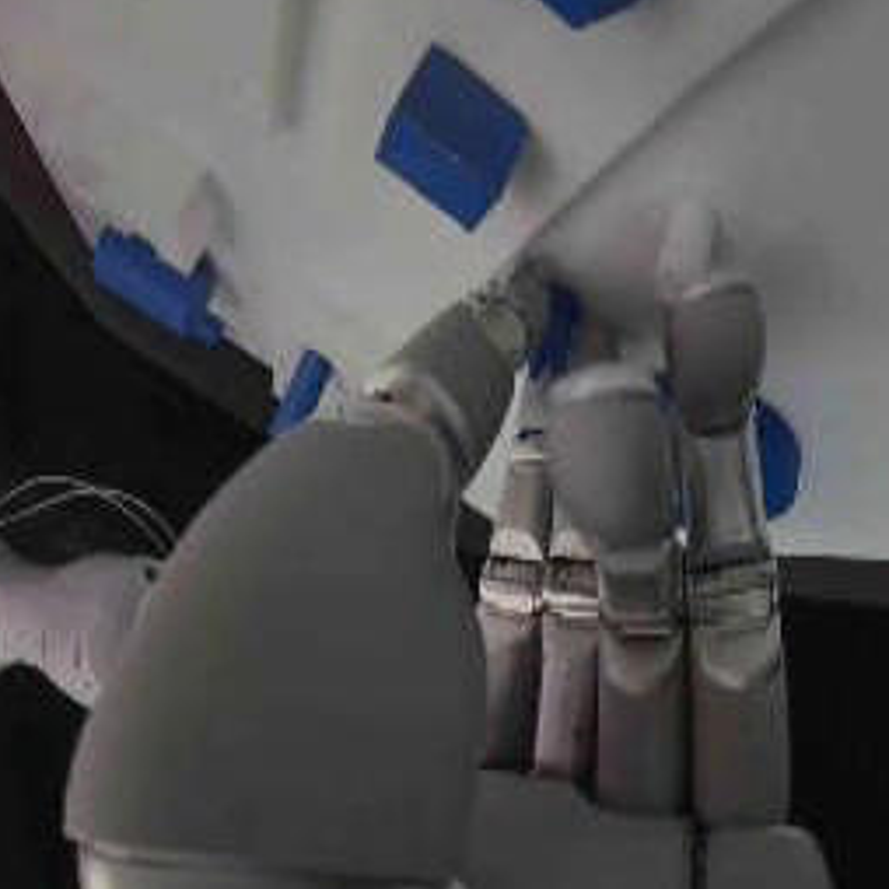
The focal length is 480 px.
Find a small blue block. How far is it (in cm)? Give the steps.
Location: (449, 138)
Edge pixels: (401, 95), (504, 178)
Apparent size = √((504 - 401)² + (178 - 95)²) = 132 px
Physical size ≈ 2.0 cm
Depth = focal length · physical size / apparent size = 480 · 2.0 / 132 = 7.3 cm
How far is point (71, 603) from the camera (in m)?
0.327
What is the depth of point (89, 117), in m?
0.124
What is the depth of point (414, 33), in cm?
7.0
